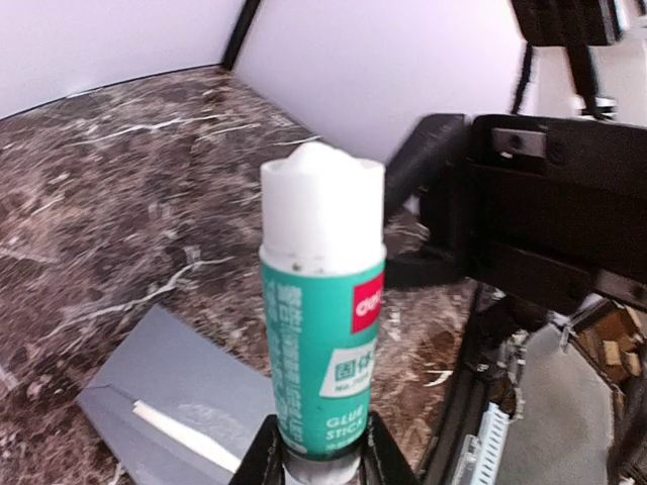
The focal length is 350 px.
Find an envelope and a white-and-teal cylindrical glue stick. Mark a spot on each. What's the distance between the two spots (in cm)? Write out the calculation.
Envelope: at (167, 368), depth ≈ 27.6 cm
White-and-teal cylindrical glue stick: at (321, 250), depth ≈ 5.4 cm
Gap in the image plane ≈ 17.2 cm
Depth gap = 27.6 - 5.4 = 22.2 cm
Distance = sqrt(gap in the image plane^2 + depth gap^2) = sqrt(17.2^2 + 22.2^2) = 28.1 cm
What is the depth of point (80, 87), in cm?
46.1
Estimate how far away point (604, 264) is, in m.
0.09
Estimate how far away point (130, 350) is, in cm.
27.1
